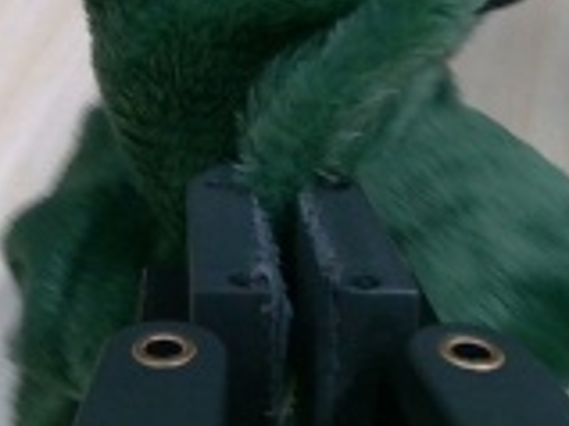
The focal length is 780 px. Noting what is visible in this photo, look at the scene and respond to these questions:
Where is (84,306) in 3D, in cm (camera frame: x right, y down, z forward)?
(-4.0, 1.8, 15.1)

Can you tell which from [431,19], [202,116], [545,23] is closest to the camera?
[431,19]

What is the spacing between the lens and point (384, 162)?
141mm

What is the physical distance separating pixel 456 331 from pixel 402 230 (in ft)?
0.189

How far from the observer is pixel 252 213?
0.095 meters

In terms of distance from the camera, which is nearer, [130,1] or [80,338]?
[130,1]

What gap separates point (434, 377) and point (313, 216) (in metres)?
0.028

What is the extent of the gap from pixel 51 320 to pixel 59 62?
0.154 m

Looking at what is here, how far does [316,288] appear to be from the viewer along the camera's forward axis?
0.084 meters

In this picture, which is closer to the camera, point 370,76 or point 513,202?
point 370,76

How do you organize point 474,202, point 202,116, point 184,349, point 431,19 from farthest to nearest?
point 474,202 → point 202,116 → point 431,19 → point 184,349

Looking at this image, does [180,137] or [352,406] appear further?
[180,137]

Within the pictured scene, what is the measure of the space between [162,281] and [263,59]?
0.036m

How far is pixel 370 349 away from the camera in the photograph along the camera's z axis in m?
0.080

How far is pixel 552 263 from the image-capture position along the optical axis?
0.452ft

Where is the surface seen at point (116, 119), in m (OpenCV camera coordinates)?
(-0.028, -0.015, 0.127)

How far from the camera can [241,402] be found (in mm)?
82

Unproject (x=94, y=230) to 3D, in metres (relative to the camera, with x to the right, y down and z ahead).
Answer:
(-0.039, 0.004, 0.156)

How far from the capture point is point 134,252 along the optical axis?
15.4 cm

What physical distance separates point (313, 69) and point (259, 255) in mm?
27

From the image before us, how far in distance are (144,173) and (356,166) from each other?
3.5 centimetres

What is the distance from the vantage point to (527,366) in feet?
0.240

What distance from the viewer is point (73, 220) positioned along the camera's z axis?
15.8cm
